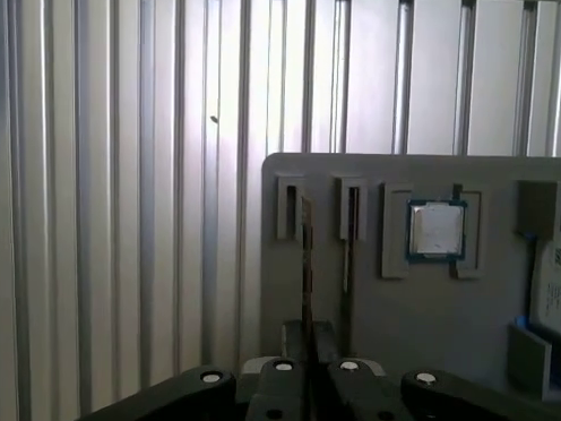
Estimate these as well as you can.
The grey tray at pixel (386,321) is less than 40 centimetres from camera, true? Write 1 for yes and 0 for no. 1
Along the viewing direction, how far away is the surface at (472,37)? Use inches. It's about 10.9 inches away.
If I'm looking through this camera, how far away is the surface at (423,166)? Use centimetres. That's 27.5 centimetres.
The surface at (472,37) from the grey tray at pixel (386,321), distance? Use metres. Somewhere around 0.185 metres.
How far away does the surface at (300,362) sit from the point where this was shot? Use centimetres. 13.0 centimetres, roughly.
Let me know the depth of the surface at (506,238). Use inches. That's 11.1 inches.
